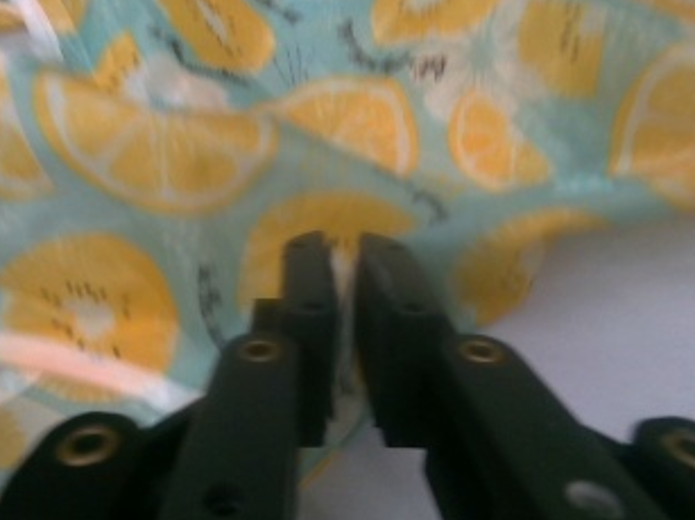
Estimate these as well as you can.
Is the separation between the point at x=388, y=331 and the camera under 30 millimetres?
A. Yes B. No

B. No

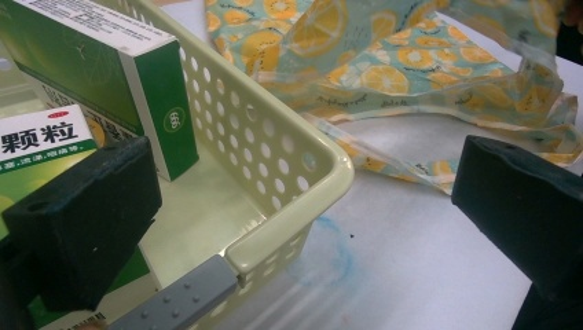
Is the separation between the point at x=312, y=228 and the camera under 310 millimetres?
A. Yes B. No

A. Yes

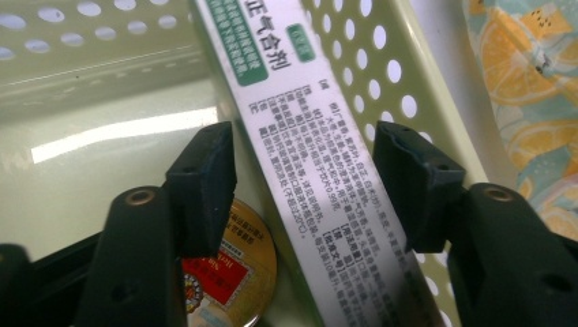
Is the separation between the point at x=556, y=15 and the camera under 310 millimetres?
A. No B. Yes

B. Yes

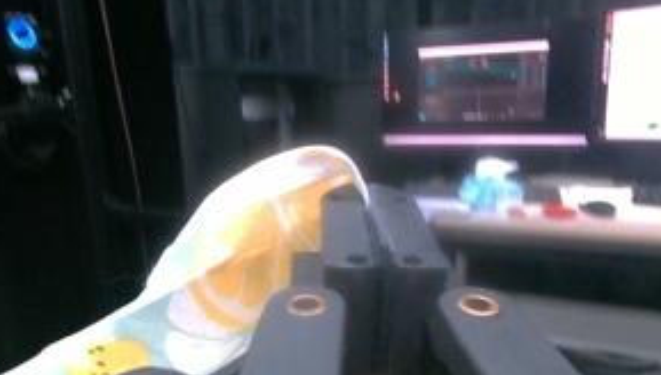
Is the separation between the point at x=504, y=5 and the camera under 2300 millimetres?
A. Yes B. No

A. Yes

